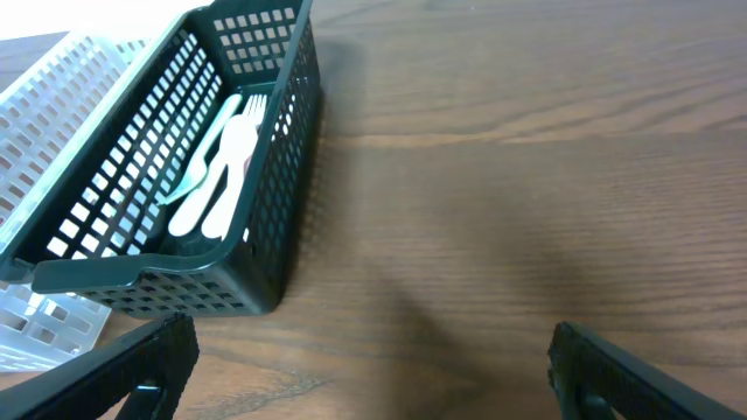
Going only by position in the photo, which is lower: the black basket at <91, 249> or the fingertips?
The fingertips.
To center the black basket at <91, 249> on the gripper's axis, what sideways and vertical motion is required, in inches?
6.8 in to the left and 1.9 in down.
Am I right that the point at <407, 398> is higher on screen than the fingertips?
No.
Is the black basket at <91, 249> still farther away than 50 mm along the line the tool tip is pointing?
Yes.
